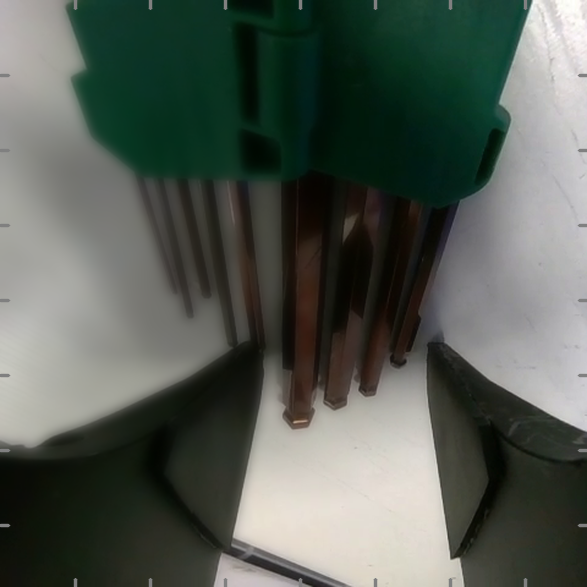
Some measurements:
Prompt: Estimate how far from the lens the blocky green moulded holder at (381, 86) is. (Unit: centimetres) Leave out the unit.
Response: 8.0

